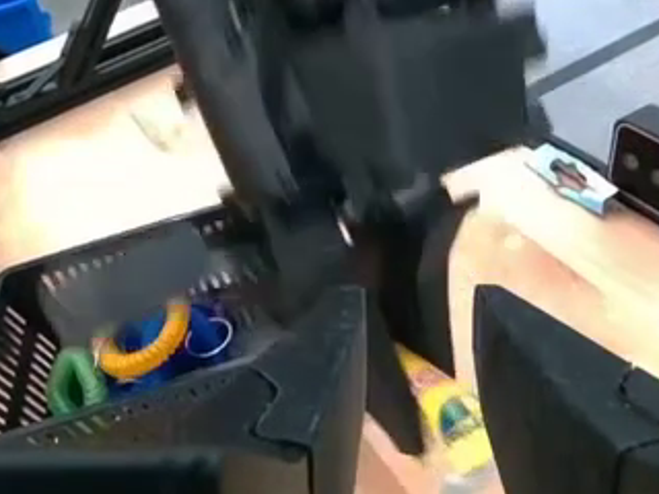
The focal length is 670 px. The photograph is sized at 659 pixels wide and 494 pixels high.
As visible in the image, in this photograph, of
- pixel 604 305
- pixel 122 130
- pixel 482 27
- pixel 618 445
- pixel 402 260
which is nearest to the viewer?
pixel 618 445

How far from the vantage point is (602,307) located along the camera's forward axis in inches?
12.83

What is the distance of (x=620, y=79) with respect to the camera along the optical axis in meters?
1.83

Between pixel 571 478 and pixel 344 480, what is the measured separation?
27 millimetres

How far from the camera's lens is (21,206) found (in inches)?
19.93

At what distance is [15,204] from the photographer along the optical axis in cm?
51.1

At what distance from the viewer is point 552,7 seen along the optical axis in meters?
2.22

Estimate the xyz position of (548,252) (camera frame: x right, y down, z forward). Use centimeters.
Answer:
(12.0, 0.3, 35.9)

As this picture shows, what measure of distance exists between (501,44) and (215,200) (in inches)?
12.55

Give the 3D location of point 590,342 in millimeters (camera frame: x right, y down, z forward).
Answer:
(32, 12, 81)

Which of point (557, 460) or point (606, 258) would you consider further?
point (606, 258)

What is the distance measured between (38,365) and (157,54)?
35.9cm

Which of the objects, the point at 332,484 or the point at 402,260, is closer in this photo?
the point at 332,484

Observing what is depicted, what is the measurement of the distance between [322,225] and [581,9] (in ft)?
7.50

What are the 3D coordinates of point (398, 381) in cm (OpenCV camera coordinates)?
(2.3, 4.4, 22.2)

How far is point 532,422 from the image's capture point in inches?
3.10

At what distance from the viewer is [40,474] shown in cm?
3.6

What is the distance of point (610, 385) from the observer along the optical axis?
69 mm

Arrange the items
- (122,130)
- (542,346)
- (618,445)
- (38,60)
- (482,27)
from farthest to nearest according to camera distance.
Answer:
(38,60)
(122,130)
(482,27)
(542,346)
(618,445)

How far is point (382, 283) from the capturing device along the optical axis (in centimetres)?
22.8

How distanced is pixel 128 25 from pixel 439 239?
0.56 metres

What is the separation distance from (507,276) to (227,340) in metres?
0.15

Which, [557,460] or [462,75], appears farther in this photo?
[462,75]
